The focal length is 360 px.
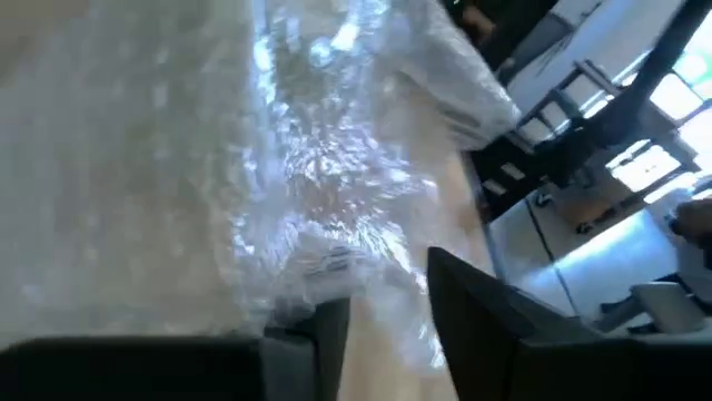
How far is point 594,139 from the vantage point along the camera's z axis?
607 mm

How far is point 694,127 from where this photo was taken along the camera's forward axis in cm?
273.7

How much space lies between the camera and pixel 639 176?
117.28 inches

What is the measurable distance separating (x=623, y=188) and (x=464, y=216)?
346.0cm

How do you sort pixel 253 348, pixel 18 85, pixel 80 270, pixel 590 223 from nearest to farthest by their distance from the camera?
pixel 253 348, pixel 80 270, pixel 18 85, pixel 590 223

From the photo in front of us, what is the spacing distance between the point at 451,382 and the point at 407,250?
0.678ft

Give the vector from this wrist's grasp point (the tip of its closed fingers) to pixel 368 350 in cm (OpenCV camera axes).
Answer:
(-0.5, 6.1, 8.8)

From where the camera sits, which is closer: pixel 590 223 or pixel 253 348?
pixel 253 348

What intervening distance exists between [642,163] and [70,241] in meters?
3.772

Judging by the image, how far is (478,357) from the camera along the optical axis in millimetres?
61

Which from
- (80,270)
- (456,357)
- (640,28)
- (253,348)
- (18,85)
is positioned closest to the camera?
(253,348)

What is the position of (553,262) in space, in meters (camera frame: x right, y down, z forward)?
(1.545, 0.461, 2.844)

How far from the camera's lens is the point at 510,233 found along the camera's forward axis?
9.029 feet

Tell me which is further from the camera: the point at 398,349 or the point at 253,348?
the point at 398,349

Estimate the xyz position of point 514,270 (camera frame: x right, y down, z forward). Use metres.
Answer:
(1.034, 0.437, 2.387)

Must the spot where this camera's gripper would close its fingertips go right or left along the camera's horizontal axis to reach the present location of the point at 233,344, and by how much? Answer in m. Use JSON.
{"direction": "left", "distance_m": 0.022}

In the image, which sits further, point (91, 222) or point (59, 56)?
point (59, 56)

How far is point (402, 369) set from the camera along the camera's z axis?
0.202 m

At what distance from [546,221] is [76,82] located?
11.856 ft

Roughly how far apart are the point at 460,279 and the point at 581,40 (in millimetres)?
3621

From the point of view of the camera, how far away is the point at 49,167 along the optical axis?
0.167 meters

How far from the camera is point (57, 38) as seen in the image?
0.700 ft

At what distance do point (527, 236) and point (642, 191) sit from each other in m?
1.072

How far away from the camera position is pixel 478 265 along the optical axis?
316 millimetres

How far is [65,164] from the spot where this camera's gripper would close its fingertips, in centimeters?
16.9

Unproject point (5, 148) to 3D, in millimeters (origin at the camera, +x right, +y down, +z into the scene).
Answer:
(-158, -25, 159)

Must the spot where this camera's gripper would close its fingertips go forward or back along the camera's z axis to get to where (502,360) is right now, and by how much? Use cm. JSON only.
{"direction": "back", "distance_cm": 5.6}
